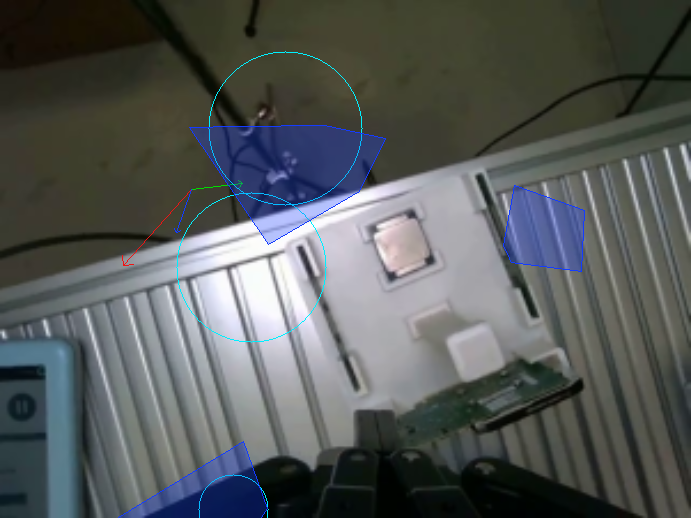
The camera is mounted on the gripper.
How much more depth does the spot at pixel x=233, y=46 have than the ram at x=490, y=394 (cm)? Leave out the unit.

92.9

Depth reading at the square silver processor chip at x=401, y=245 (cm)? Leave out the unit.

37.5

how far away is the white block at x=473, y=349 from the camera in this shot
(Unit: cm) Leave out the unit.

24.6

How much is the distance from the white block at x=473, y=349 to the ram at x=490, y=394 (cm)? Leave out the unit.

11.6

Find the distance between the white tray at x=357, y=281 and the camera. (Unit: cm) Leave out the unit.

38.7

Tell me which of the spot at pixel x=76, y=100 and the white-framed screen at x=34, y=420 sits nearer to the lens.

white-framed screen at x=34, y=420

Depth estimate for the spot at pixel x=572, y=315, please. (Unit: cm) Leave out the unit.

39.7

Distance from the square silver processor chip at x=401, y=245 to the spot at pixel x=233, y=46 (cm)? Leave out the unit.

116.2

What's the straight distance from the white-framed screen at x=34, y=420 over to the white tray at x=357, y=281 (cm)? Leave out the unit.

30.4

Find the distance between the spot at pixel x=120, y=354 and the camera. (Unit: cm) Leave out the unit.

39.3

